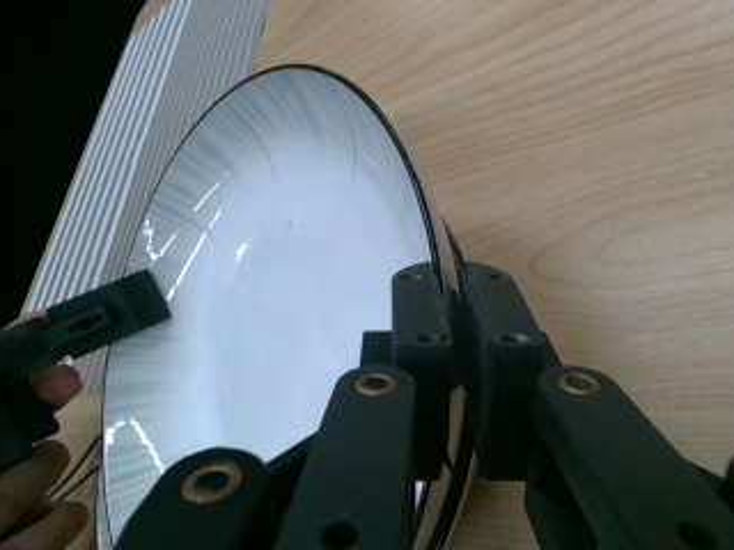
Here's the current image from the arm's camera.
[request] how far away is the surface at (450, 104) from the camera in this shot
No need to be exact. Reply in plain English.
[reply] The distance from the camera to the surface at (450, 104) is 21 cm.
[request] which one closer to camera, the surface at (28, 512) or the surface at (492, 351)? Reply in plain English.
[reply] Out of the surface at (28, 512) and the surface at (492, 351), closest to the camera is the surface at (492, 351).
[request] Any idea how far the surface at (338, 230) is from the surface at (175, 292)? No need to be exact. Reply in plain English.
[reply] The Euclidean distance from the surface at (338, 230) to the surface at (175, 292) measures 9 cm.
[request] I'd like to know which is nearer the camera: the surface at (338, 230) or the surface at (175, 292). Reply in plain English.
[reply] The surface at (338, 230) and the surface at (175, 292) differ in depth, and the closer of them is the surface at (338, 230).
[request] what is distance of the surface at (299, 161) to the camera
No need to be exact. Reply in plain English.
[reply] The surface at (299, 161) is at a depth of 19 cm.
